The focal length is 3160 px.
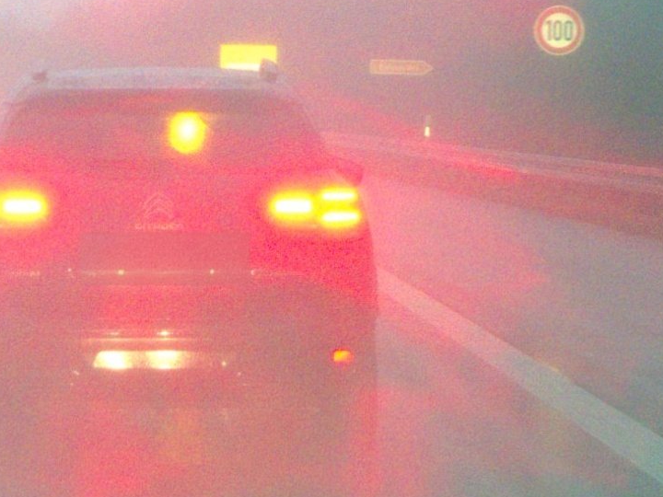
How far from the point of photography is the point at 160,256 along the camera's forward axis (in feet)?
37.7

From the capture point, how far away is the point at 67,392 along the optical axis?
11.5m

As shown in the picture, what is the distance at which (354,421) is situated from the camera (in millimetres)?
11645

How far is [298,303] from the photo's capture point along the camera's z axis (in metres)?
11.6

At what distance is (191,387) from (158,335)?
22 centimetres

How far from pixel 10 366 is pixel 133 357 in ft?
1.48

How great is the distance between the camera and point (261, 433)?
37.7 feet

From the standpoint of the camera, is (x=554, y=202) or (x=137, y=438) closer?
(x=137, y=438)

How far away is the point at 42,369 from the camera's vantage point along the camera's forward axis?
37.8 ft

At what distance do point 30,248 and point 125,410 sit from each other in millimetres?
680

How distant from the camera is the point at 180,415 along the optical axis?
37.6 feet

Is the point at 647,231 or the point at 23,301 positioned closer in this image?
the point at 23,301

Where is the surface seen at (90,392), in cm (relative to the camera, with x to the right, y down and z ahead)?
(-87, 52, 1143)

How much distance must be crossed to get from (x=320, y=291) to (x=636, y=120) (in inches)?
1450

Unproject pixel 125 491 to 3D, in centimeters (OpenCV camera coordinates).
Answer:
(-74, 87, 1140)

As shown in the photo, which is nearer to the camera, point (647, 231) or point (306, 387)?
point (306, 387)

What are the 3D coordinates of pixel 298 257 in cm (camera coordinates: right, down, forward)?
(-12, 3, 1156)

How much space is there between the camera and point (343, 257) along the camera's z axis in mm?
11517

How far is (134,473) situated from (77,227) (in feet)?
2.99

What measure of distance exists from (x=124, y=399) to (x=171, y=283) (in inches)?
17.9

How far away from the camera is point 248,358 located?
37.8 ft
